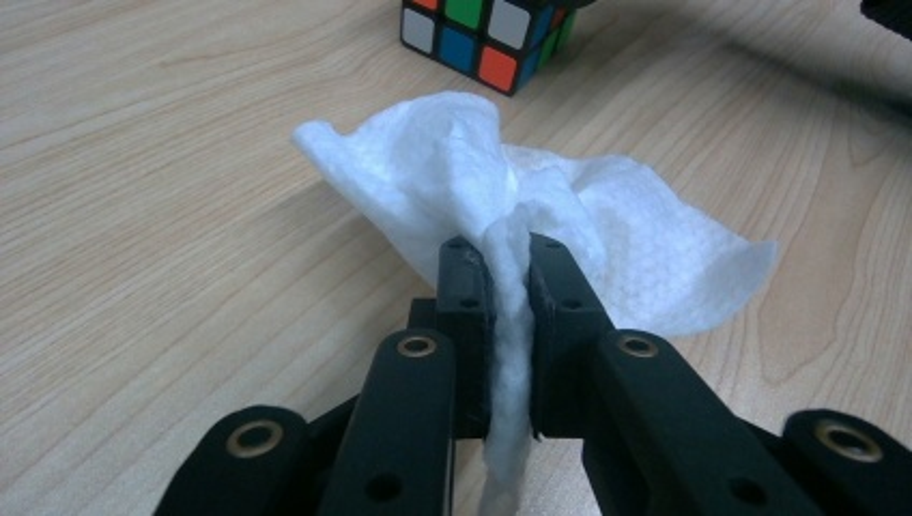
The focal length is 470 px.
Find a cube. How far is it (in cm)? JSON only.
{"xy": [495, 37], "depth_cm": 17.3}
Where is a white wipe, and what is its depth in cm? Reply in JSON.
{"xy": [426, 170], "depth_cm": 10.2}
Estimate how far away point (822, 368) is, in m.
0.136
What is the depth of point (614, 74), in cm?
20.9
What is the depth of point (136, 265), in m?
0.125
